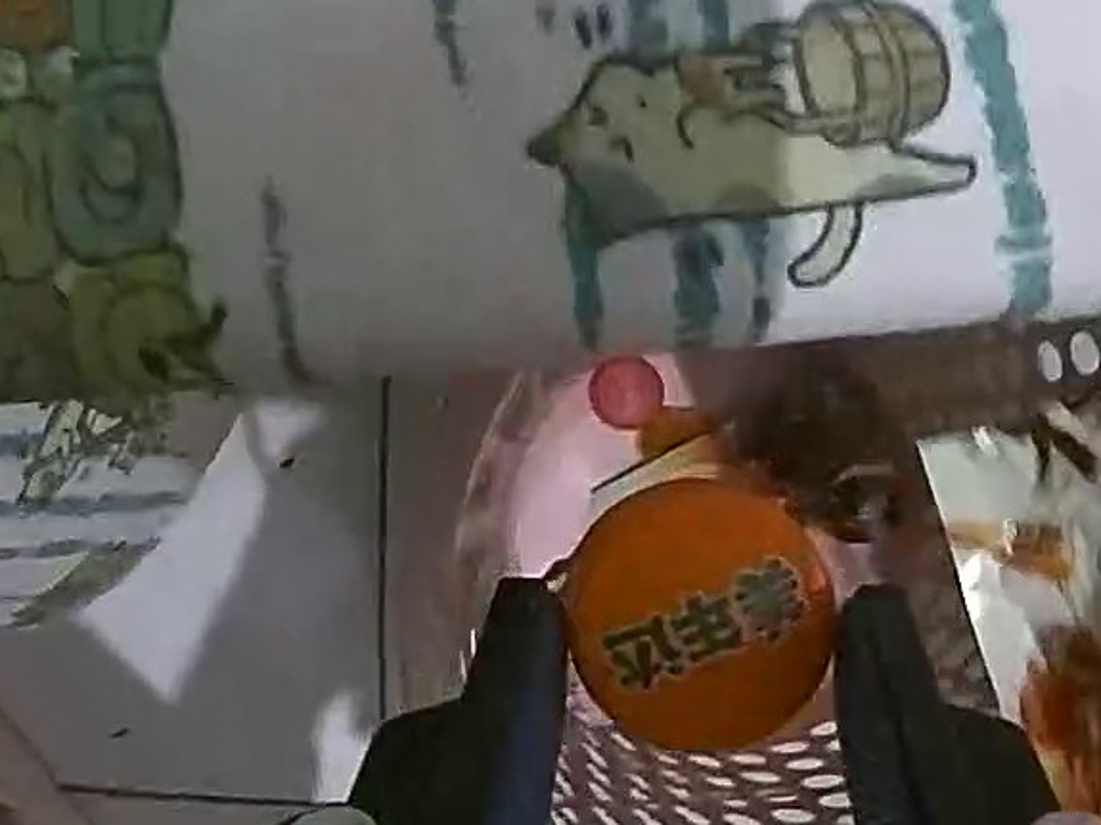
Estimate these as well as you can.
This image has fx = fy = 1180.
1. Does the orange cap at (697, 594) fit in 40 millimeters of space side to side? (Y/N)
Y.
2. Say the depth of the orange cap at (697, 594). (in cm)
12.1 centimeters.
